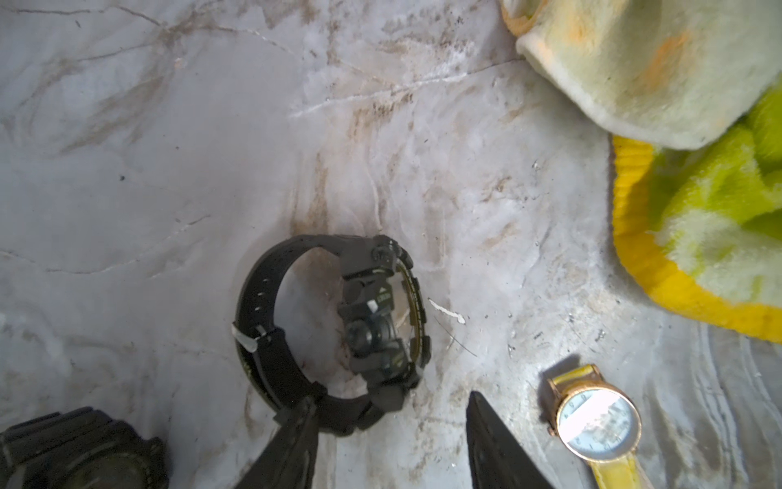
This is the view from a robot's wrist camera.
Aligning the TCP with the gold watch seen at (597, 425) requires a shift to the right.
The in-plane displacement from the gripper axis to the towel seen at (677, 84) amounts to 9 cm right and 9 cm up.
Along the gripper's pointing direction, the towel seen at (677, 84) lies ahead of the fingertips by 4 cm.
